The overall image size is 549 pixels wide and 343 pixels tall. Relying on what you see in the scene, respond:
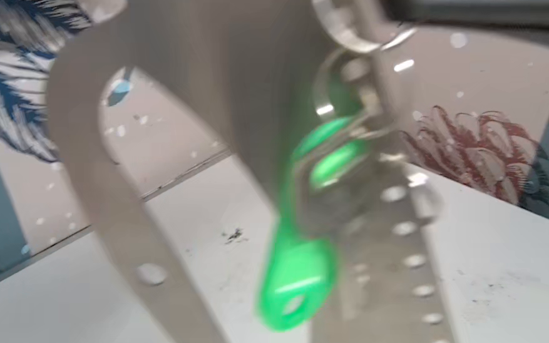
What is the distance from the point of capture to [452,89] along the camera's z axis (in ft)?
2.306

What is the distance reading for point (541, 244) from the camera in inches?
22.70

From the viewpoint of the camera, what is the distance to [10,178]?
48.9 centimetres

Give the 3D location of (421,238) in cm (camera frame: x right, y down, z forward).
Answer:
(3.4, 1.4, 10.0)

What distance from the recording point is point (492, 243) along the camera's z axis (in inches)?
22.61

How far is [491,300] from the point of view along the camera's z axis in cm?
49.2

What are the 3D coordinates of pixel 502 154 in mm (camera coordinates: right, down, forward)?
(370, -27, 694)

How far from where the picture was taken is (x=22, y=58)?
0.456 m

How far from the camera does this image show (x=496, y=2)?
79 mm

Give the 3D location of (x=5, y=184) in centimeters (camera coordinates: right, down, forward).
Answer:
(-31.3, 1.3, 48.7)

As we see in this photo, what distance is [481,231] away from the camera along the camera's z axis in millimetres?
593

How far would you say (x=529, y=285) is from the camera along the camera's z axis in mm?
512
